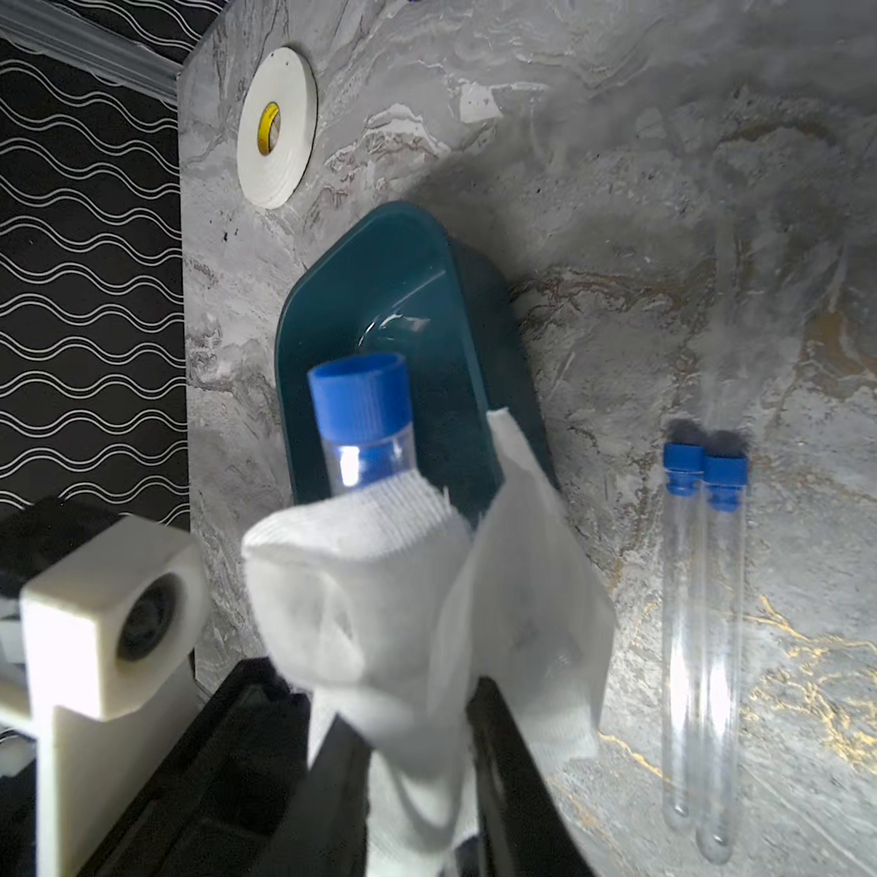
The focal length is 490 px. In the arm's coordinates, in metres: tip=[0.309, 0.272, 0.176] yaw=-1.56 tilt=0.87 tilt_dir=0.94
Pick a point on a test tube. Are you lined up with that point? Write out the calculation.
Test tube: pixel (682, 516)
Going straight down, the gripper lands at: (692, 559)
Gap right in the image ~ -0.004 m
Gap up in the image ~ 0.017 m
Image right, in the arm's axes = (cos(yaw), sin(yaw)) = (cos(-1.56), sin(-1.56)) = (0.011, -1.000)
Image up, in the arm's axes = (-sin(yaw), cos(yaw)) = (1.000, 0.011)
Move = gap right * image right + gap up * image up = -0.004 * (0.011, -1.000) + 0.017 * (1.000, 0.011) = (0.017, 0.004) m
New position = tip + move = (0.309, 0.272) + (0.017, 0.004) = (0.326, 0.276) m
Distance to move = sqrt(0.017**2 + 0.004**2) = 0.017 m
Lined up (within 0.02 m)? 0.017 < 0.02, so yes
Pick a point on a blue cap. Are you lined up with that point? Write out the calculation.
Blue cap: pixel (360, 388)
Going straight down, the gripper lands at: (692, 559)
Gap right in the image ~ -0.014 m
Gap up in the image ~ 0.058 m
Image right, in the arm's axes = (cos(yaw), sin(yaw)) = (cos(-1.56), sin(-1.56)) = (0.011, -1.000)
Image up, in the arm's axes = (-sin(yaw), cos(yaw)) = (1.000, 0.011)
Move = gap right * image right + gap up * image up = -0.014 * (0.011, -1.000) + 0.058 * (1.000, 0.011) = (0.058, 0.015) m
New position = tip + move = (0.309, 0.272) + (0.058, 0.015) = (0.367, 0.287) m
Distance to move = sqrt(0.058**2 + 0.015**2) = 0.060 m
Lined up (within 0.02 m)? 0.060 >= 0.02, so no
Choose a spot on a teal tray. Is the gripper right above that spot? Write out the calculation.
Teal tray: pixel (400, 290)
Going straight down, the gripper lands at: (692, 559)
Gap right in the image ~ -0.172 m
Gap up in the image ~ 0.138 m
Image right, in the arm's axes = (cos(yaw), sin(yaw)) = (cos(-1.56), sin(-1.56)) = (0.011, -1.000)
Image up, in the arm's axes = (-sin(yaw), cos(yaw)) = (1.000, 0.011)
Move = gap right * image right + gap up * image up = -0.172 * (0.011, -1.000) + 0.138 * (1.000, 0.011) = (0.136, 0.174) m
New position = tip + move = (0.309, 0.272) + (0.136, 0.174) = (0.445, 0.446) m
Distance to move = sqrt(0.136**2 + 0.174**2) = 0.221 m
Lined up (within 0.02 m)? 0.221 >= 0.02, so no
